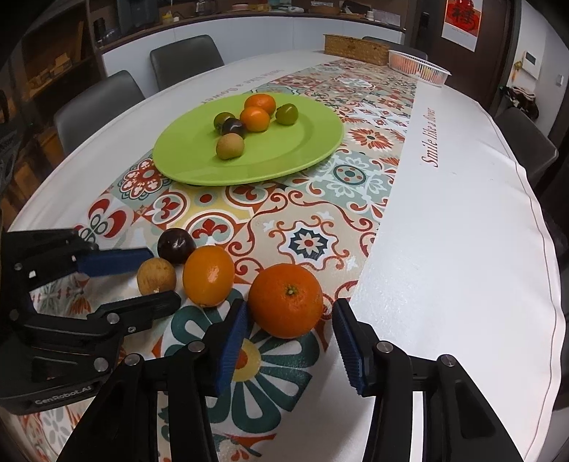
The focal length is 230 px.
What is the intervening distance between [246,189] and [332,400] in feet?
0.57

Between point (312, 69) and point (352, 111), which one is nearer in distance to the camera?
point (352, 111)

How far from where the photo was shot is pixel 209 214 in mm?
180

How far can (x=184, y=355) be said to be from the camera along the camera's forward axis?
0.07m

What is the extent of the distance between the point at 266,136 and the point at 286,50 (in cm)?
85.3

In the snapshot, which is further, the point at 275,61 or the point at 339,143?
the point at 275,61

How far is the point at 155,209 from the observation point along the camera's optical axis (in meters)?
0.19

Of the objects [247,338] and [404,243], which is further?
[404,243]

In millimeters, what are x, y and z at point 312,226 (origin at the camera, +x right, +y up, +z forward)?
(21, 3, 171)

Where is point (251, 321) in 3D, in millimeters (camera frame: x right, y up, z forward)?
(-20, -54, 128)

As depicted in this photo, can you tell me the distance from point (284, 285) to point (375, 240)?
0.294 ft

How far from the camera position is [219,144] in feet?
0.66

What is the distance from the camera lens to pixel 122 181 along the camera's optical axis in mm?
217

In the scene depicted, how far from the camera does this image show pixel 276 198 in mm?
189

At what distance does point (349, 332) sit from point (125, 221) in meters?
0.21

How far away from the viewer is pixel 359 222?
172 mm

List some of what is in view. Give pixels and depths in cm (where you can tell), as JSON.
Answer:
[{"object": "bigger orange", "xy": [286, 300], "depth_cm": 10.4}, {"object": "wicker box", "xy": [355, 49]}, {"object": "green plate", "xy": [316, 137], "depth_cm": 22.2}, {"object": "white basket", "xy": [419, 66]}, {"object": "dark plum", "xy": [176, 245], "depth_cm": 13.7}, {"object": "tan round fruit", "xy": [155, 276], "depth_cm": 12.0}]

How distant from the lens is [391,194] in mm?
193
